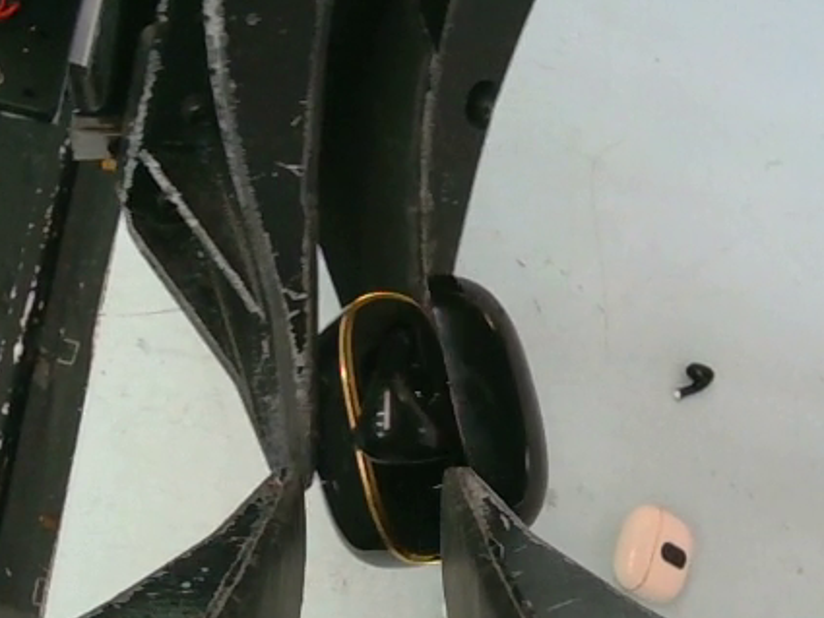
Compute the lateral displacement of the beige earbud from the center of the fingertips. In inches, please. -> Should be 6.5 inches to the right.
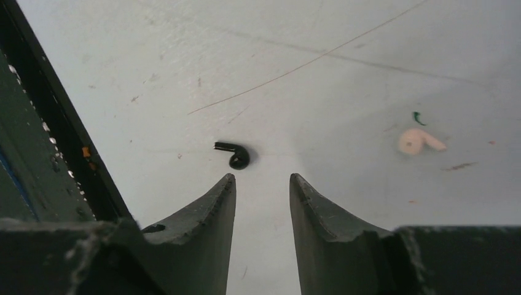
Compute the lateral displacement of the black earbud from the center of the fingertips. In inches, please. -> Should be 0.7 inches to the left.
